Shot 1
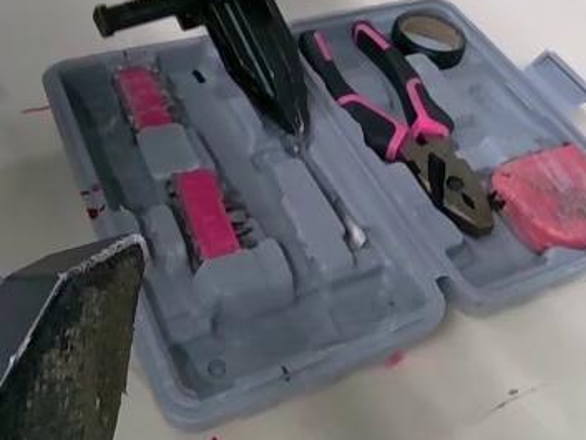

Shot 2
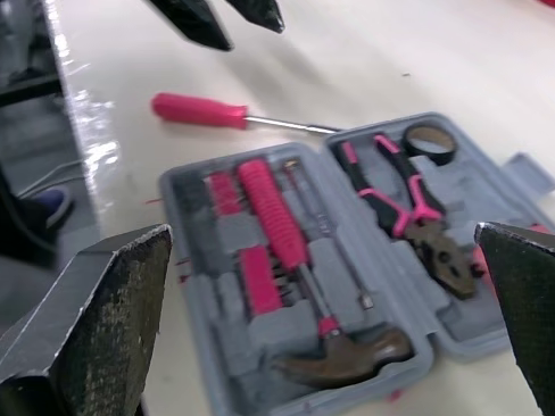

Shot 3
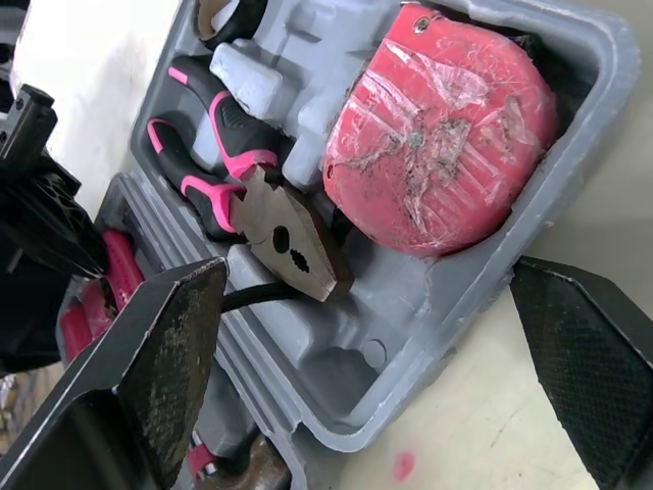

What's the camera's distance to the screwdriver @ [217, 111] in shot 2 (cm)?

38.6

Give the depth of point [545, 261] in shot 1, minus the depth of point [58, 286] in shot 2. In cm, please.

21.9

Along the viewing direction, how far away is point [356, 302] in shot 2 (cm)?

25.7

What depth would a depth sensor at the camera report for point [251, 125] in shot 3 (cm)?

14.0

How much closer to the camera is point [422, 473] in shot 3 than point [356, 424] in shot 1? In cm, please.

12.7

